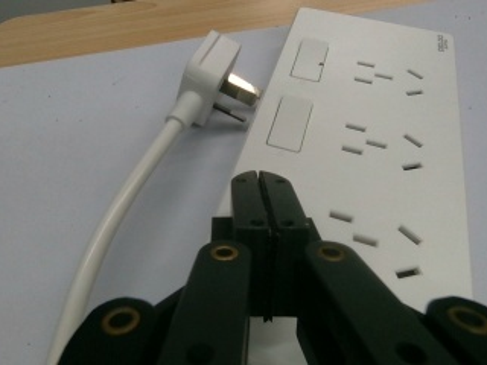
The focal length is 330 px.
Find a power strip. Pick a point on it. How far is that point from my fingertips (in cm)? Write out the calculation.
Where the fingertips would meet: pixel (252, 204), depth ≈ 11.4 cm
Power strip: pixel (355, 133), depth ≈ 13.7 cm
Forward = object depth - fingertip depth = 13.7 - 11.4 = 2.3 cm
Right of the fingertips ≈ 4.5 cm
Down from the fingertips ≈ -2.8 cm
Straight-line distance = √(forward² + right² + down²) = √(2.3² + 4.5² + (-2.8)²) = 5.8 cm
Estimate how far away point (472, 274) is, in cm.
13.1
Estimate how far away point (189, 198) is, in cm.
15.1
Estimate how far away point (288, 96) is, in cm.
14.7
